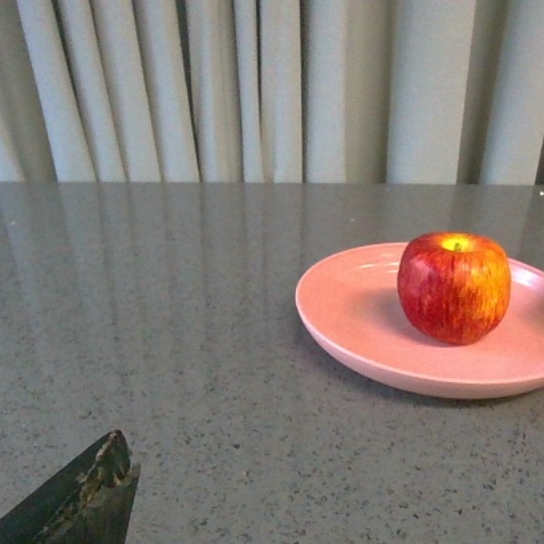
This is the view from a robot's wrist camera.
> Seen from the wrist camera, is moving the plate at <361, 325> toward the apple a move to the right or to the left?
right
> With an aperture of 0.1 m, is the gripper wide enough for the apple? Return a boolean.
true
